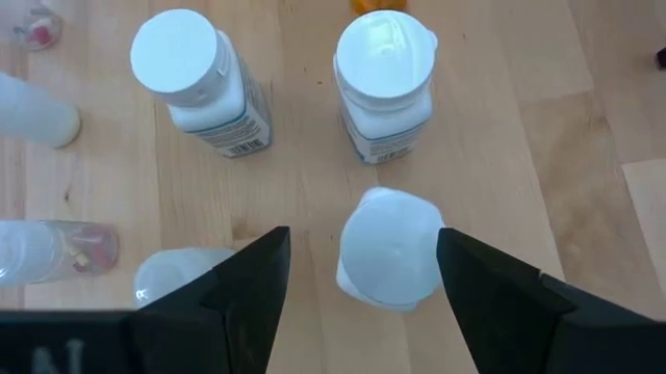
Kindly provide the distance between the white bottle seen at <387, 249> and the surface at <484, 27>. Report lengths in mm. Roughly 182 millimetres
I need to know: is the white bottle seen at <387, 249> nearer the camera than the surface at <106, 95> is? Yes
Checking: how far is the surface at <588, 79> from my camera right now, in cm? Roughly 20.8 centimetres
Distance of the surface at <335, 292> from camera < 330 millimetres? Yes
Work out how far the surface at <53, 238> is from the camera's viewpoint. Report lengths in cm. Roughly 16.8 centimetres
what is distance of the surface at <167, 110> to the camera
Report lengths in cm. Roughly 22.7 centimetres
